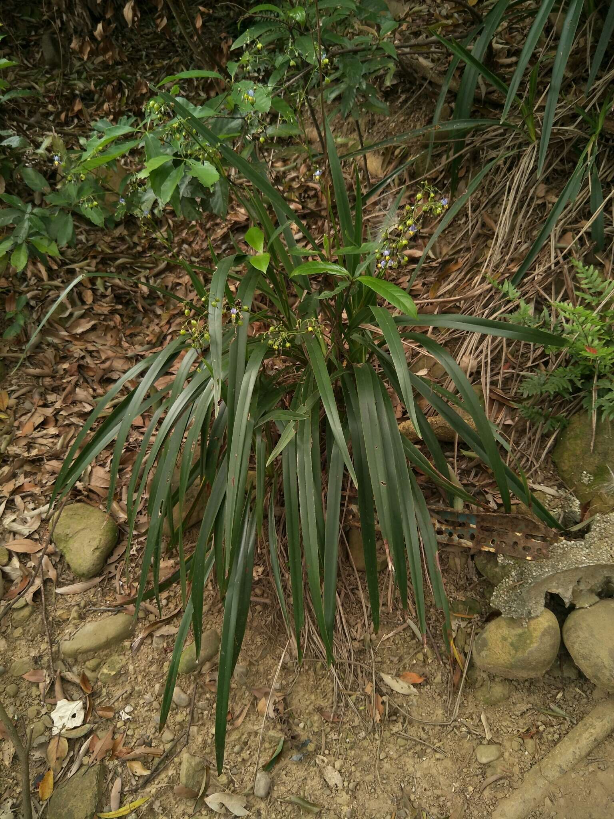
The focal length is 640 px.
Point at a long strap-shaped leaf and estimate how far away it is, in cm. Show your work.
Pixel: (311, 526)
Opposite edges: (301, 425), (328, 661)
Size in the image = √((328 - 301)² + (661 - 425)²) = 238 px
True size ≈ 28.9 cm
Distance from the camera = focal length × true size / size in the image = 640 × 28.9 / 238 = 77.7 cm
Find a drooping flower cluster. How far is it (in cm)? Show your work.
Pixel: (408, 226)
Opposite edges: (378, 268), (436, 189)
Size in the image = √((436 - 378)² + (268 - 189)²) = 98 px
True size ≈ 12.7 cm
Distance from the camera = focal length × true size / size in the image = 640 × 12.7 / 98 = 82.9 cm
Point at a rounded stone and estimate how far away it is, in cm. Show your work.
Pixel: (518, 646)
Opposite edges: (473, 658), (560, 636)
Size in the image = √((560 - 473)² + (658 - 636)²) = 90 px
True size ≈ 12.2 cm
Distance from the camera = focal length × true size / size in the image = 640 × 12.2 / 90 = 86.8 cm
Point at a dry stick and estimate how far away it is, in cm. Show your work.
Pixel: (267, 712)
Opposite edges: (252, 789), (288, 640)
Size in the image = √((288 - 252)² + (789 - 640)²) = 153 px
True size ≈ 21.6 cm
Distance from the camera = focal length × true size / size in the image = 640 × 21.6 / 153 = 90.4 cm
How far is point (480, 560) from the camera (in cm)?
97.3
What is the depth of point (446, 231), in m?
1.24
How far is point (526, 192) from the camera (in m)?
1.13
